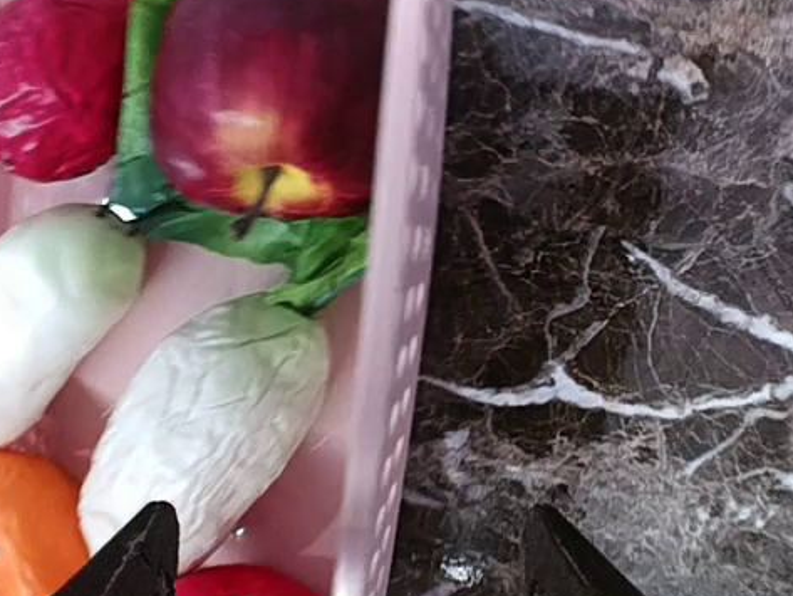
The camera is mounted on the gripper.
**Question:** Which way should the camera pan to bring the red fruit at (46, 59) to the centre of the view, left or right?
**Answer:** left

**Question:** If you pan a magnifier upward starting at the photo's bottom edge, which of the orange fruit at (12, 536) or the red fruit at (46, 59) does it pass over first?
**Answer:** the orange fruit

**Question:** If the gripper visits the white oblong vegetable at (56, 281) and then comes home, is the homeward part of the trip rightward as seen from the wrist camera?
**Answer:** yes

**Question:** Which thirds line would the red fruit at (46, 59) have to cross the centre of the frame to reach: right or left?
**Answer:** right

